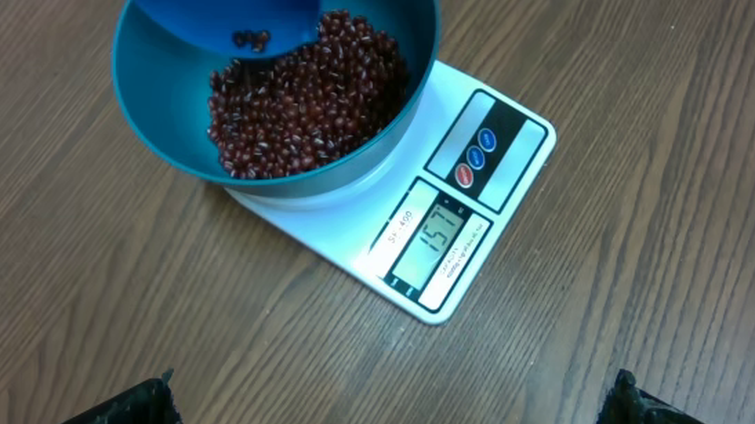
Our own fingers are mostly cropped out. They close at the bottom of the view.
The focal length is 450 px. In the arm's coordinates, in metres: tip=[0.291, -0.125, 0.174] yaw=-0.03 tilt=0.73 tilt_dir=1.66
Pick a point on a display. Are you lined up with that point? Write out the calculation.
Display: at (439, 229)
Spot straight below the gripper: (424, 385)
Offset right in the picture ≈ 0.010 m
Offset up in the picture ≈ 0.091 m
Picture right, in the arm's axes = (cos(yaw), sin(yaw)) = (cos(-0.03), sin(-0.03)) = (1.000, -0.030)
Picture up, in the arm's axes = (-sin(yaw), cos(yaw)) = (0.030, 1.000)
Move = offset right × picture right + offset up × picture up = 0.010 × (1.000, -0.030) + 0.091 × (0.030, 1.000) = (0.013, 0.091) m
New position = tip + move = (0.291, -0.125) + (0.013, 0.091) = (0.304, -0.034) m
Distance to move = √(0.013² + 0.091²) = 0.092 m
Lined up (within 0.02 m)? 0.092 ≥ 0.02, so no
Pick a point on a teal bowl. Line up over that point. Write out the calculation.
Teal bowl: at (163, 68)
Spot straight below the gripper: (424, 385)
Offset right in the picture ≈ -0.144 m
Offset up in the picture ≈ 0.173 m
Picture right, in the arm's axes = (cos(yaw), sin(yaw)) = (cos(-0.03), sin(-0.03)) = (1.000, -0.030)
Picture up, in the arm's axes = (-sin(yaw), cos(yaw)) = (0.030, 1.000)
Move = offset right × picture right + offset up × picture up = -0.144 × (1.000, -0.030) + 0.173 × (0.030, 1.000) = (-0.139, 0.177) m
New position = tip + move = (0.291, -0.125) + (-0.139, 0.177) = (0.152, 0.052) m
Distance to move = √((-0.139)² + 0.177²) = 0.225 m
Lined up before moving (within 0.02 m)? 0.225 ≥ 0.02, so no
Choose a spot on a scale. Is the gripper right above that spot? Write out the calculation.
Scale: at (405, 227)
Spot straight below the gripper: (424, 385)
Offset right in the picture ≈ -0.011 m
Offset up in the picture ≈ 0.094 m
Picture right, in the arm's axes = (cos(yaw), sin(yaw)) = (cos(-0.03), sin(-0.03)) = (1.000, -0.030)
Picture up, in the arm's axes = (-sin(yaw), cos(yaw)) = (0.030, 1.000)
Move = offset right × picture right + offset up × picture up = -0.011 × (1.000, -0.030) + 0.094 × (0.030, 1.000) = (-0.008, 0.094) m
New position = tip + move = (0.291, -0.125) + (-0.008, 0.094) = (0.283, -0.031) m
Distance to move = √((-0.008)² + 0.094²) = 0.094 m
Lined up (within 0.02 m)? 0.094 ≥ 0.02, so no
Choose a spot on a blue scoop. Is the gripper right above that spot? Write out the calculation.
Blue scoop: at (206, 20)
Spot straight below the gripper: (424, 385)
Offset right in the picture ≈ -0.127 m
Offset up in the picture ≈ 0.211 m
Picture right, in the arm's axes = (cos(yaw), sin(yaw)) = (cos(-0.03), sin(-0.03)) = (1.000, -0.030)
Picture up, in the arm's axes = (-sin(yaw), cos(yaw)) = (0.030, 1.000)
Move = offset right × picture right + offset up × picture up = -0.127 × (1.000, -0.030) + 0.211 × (0.030, 1.000) = (-0.121, 0.215) m
New position = tip + move = (0.291, -0.125) + (-0.121, 0.215) = (0.170, 0.090) m
Distance to move = √((-0.121)² + 0.215²) = 0.247 m
Lined up (within 0.02 m)? 0.247 ≥ 0.02, so no
